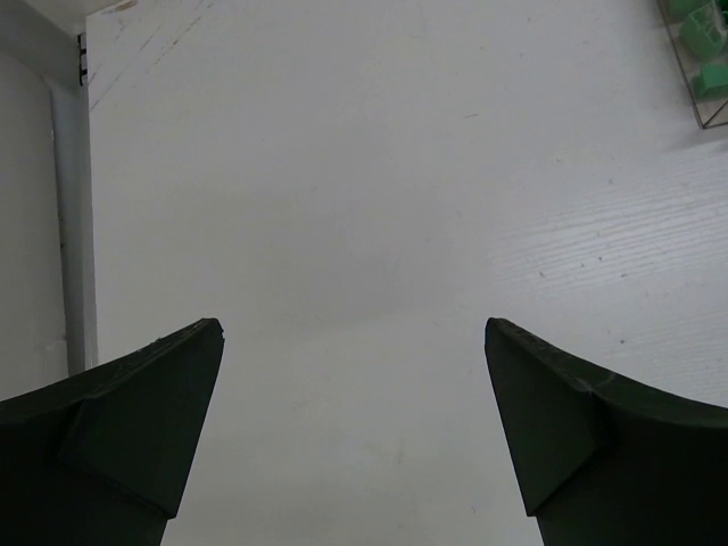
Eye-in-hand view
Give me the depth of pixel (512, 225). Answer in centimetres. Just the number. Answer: 35.3
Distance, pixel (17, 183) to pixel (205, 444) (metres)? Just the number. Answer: 0.371
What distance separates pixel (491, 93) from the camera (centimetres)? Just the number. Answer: 37.7
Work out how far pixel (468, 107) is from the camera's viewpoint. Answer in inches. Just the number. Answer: 15.0
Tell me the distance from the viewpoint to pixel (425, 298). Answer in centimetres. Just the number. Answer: 36.0
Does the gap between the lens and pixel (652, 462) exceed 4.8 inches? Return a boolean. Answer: false
